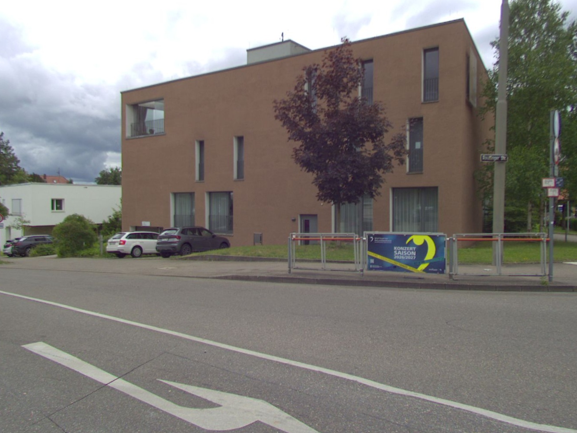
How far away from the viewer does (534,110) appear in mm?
19368

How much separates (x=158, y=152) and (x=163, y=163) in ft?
2.98

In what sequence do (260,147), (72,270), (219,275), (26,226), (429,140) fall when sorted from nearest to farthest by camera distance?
(219,275), (72,270), (429,140), (260,147), (26,226)

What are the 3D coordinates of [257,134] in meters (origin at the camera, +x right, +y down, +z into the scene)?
(-1.80, -4.64, 24.91)

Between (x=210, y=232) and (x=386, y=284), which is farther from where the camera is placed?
(x=210, y=232)

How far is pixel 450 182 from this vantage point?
19647mm

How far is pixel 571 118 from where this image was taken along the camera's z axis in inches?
803

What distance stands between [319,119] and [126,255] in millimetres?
14439

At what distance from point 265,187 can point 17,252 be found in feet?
73.0

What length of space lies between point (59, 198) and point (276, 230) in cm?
3553

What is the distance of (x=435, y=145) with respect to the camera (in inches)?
785

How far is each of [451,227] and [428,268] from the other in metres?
10.3

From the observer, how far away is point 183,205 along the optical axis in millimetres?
28867

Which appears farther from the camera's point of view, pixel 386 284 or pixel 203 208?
pixel 203 208

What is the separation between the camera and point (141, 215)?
30.1 m

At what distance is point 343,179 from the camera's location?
15729 mm

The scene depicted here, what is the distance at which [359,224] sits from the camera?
73.0 feet

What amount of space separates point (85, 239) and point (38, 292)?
66.4 ft

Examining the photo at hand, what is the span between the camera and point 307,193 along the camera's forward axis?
23.4m

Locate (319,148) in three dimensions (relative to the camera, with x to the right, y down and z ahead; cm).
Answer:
(117, -249, 1631)

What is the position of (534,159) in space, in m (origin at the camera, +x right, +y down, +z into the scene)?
(10.33, -2.34, 18.43)

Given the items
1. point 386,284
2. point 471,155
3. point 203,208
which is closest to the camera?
point 386,284

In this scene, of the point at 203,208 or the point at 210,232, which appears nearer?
the point at 210,232
